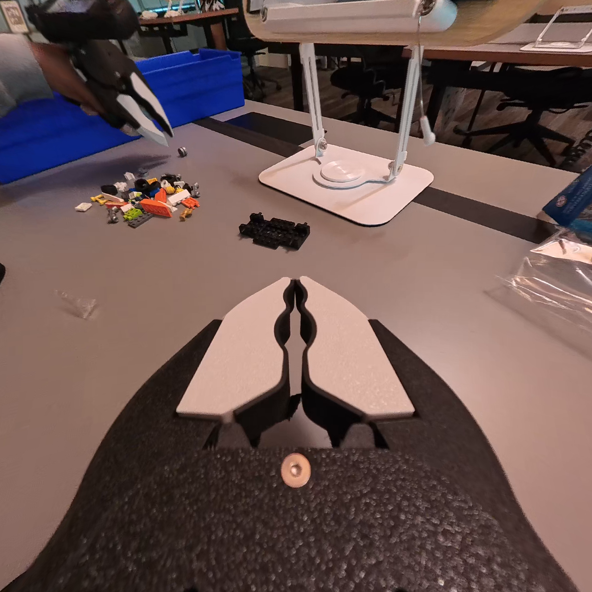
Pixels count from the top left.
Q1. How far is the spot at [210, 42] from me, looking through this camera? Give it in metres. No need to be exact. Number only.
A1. 2.62

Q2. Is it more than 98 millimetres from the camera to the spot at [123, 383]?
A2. yes

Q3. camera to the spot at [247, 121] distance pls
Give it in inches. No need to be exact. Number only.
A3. 23

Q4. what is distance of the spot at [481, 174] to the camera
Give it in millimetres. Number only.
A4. 355

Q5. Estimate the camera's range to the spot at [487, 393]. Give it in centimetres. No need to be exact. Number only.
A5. 17

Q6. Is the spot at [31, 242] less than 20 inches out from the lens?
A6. yes

